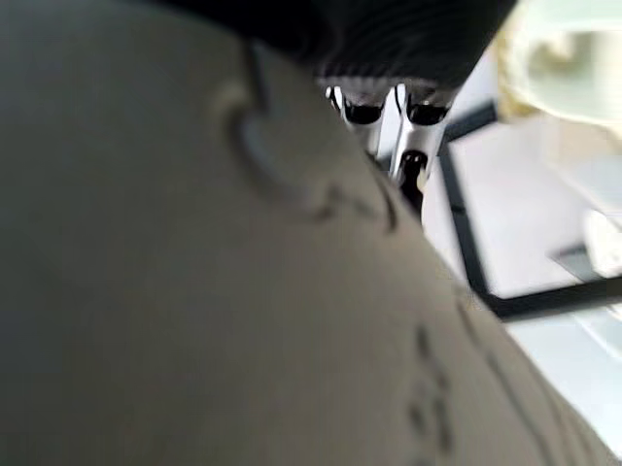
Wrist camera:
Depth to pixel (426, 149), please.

0.126 m

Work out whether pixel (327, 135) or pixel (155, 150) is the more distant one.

pixel (327, 135)

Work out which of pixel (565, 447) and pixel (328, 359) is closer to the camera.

pixel (328, 359)

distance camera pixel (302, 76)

0.065 m

